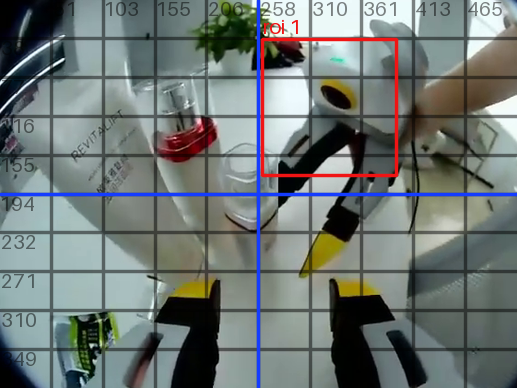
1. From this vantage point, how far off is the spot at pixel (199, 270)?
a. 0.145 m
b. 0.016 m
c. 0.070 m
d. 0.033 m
a
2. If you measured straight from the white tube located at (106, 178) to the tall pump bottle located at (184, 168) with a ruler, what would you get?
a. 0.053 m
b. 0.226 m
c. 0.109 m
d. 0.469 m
a
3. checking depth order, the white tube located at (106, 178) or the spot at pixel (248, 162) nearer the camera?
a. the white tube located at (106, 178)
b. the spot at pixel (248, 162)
a
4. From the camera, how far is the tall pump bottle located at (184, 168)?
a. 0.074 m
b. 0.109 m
b
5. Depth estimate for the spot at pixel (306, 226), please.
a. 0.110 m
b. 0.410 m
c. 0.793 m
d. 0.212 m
d
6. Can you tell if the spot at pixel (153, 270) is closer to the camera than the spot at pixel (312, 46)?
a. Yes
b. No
a
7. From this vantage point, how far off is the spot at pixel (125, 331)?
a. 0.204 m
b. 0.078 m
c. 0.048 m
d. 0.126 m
d
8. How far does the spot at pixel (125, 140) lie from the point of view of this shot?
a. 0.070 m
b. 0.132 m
a
